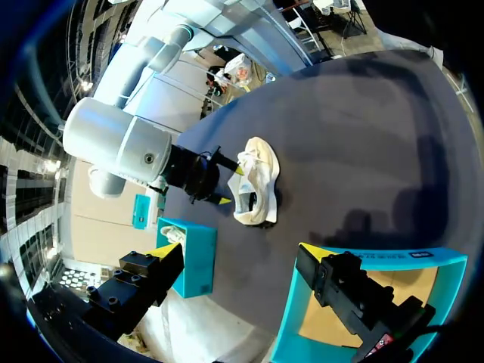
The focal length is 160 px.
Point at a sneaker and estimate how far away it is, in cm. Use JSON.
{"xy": [252, 188], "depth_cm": 42.5}
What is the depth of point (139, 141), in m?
0.194
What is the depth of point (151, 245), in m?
2.244
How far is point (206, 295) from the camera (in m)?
0.595
